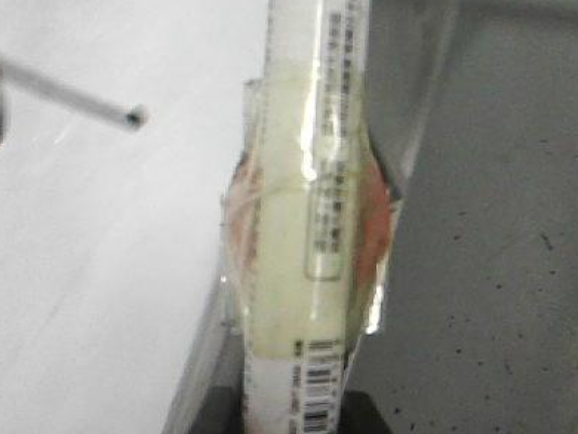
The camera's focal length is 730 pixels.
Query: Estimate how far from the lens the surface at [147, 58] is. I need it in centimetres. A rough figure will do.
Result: 23 cm
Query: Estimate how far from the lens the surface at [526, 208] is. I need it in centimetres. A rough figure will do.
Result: 104 cm
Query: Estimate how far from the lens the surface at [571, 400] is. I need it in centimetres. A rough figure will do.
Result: 99 cm
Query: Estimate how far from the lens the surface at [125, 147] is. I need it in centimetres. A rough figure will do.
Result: 23 cm
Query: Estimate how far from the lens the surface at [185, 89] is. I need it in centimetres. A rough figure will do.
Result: 24 cm
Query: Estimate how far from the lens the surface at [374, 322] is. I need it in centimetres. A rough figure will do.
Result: 12 cm
